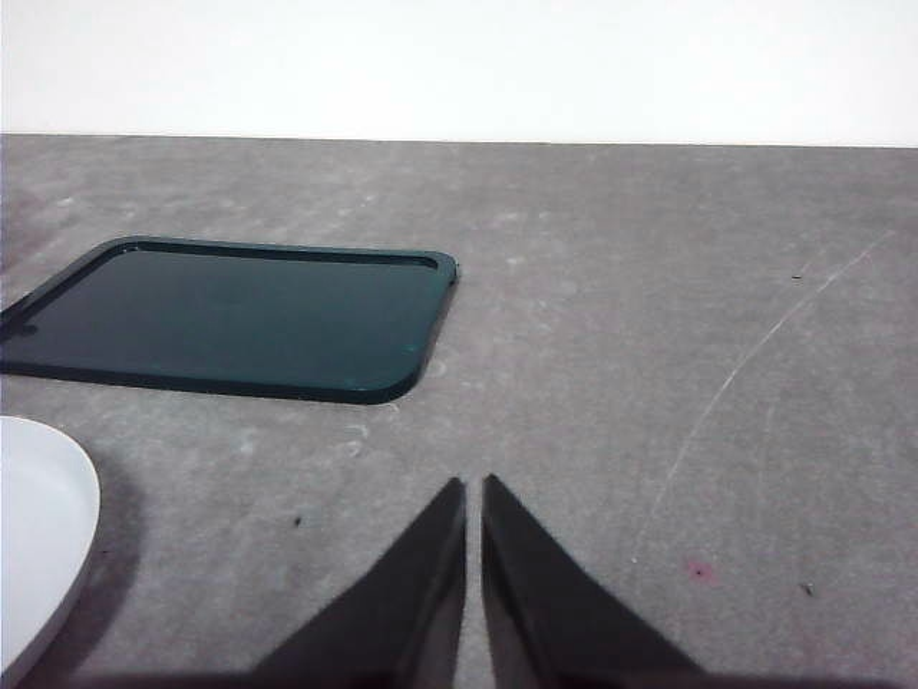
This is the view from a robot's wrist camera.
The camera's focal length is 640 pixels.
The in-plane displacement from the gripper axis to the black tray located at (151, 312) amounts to 20 cm to the left and 6 cm down.
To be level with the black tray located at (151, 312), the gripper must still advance 28 cm.
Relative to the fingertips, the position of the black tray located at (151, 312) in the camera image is higher.
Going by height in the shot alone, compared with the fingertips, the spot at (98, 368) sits higher.
